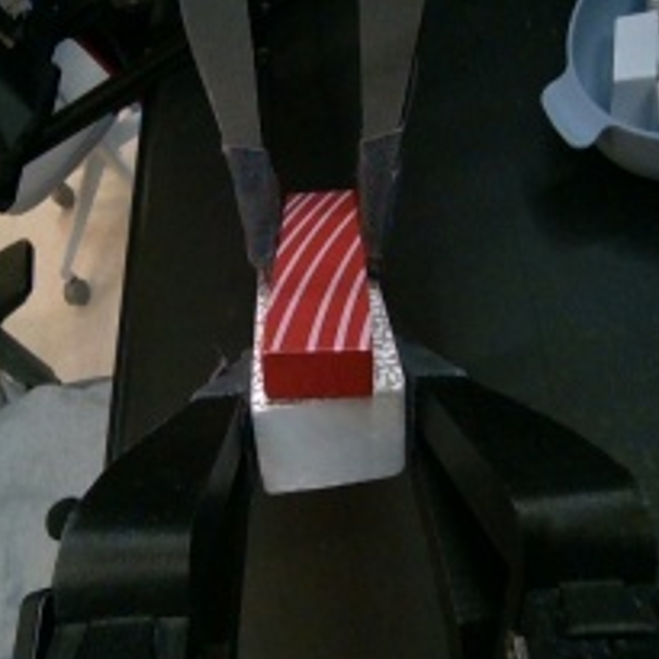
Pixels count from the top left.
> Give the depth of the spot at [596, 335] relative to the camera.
around 28.5 cm
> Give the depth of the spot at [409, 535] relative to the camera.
around 29.0 cm
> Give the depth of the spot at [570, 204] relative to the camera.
around 31.7 cm
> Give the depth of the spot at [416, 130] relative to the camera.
around 38.6 cm
